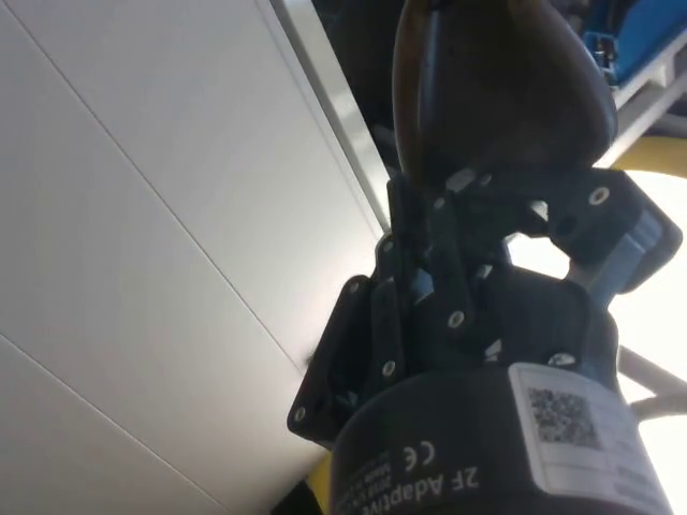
Where along the depth axis is pixel <200, 118>, counting from the camera? -> roughly 1225 millimetres
Depth reading at pixel <150, 84>? -> roughly 1148 millimetres
Distance from camera to pixel <254, 367> minus distance to pixel <28, 208>: what is it? -> roughly 462 millimetres
how about pixel <100, 189>, is it farther than 800 millimetres from the camera -> yes
Between pixel <184, 65> and pixel <24, 489>, which is nearer the lens? -> pixel <184, 65>
